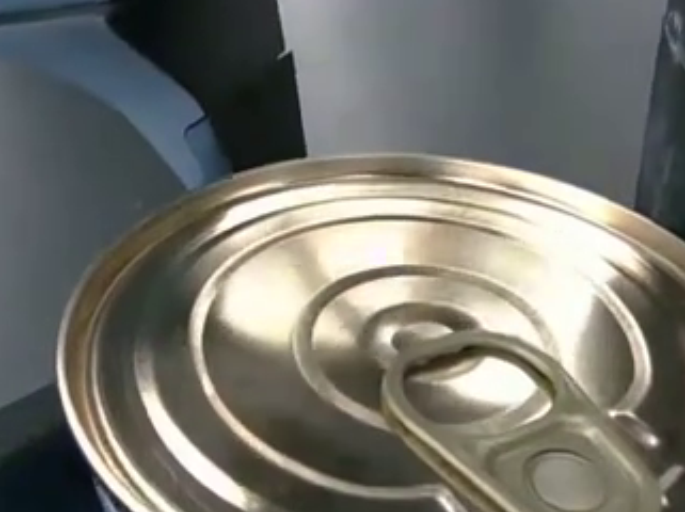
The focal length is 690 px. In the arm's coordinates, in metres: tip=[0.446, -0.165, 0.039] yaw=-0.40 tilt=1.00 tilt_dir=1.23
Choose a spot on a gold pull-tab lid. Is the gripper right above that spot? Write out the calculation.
Gold pull-tab lid: pixel (423, 404)
Spot straight below the gripper: (405, 383)
Error right in the picture ≈ 0.002 m
Error up in the picture ≈ -0.015 m
Picture right, in the arm's axes = (cos(yaw), sin(yaw)) = (cos(-0.40), sin(-0.40)) = (0.921, -0.389)
Picture up, in the arm's axes = (-sin(yaw), cos(yaw)) = (0.389, 0.921)
Move = error right × picture right + error up × picture up = 0.002 × (0.921, -0.389) + (-0.015) × (0.389, 0.921) = (-0.004, -0.015) m
Target = tip + move = (0.446, -0.165) + (-0.004, -0.015) = (0.442, -0.180) m
Length of the move = √((-0.004)² + (-0.015)²) = 0.016 m
Lined up (within 0.02 m)? 0.016 < 0.02, so yes
